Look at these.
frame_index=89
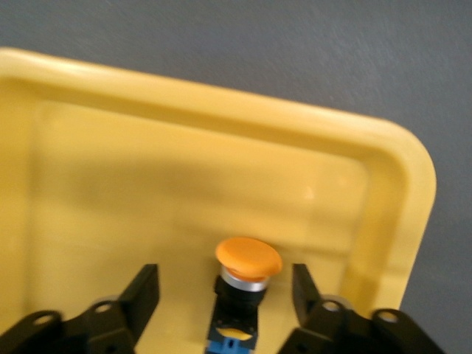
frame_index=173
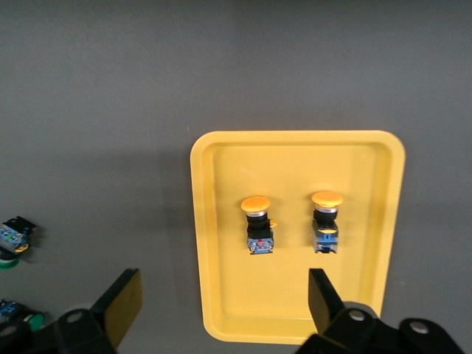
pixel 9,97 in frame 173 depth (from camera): 39 centimetres.
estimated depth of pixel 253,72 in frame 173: 36 centimetres.
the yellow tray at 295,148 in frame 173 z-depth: 38 centimetres.
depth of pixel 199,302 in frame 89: 20 centimetres.
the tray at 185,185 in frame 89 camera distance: 18 centimetres.
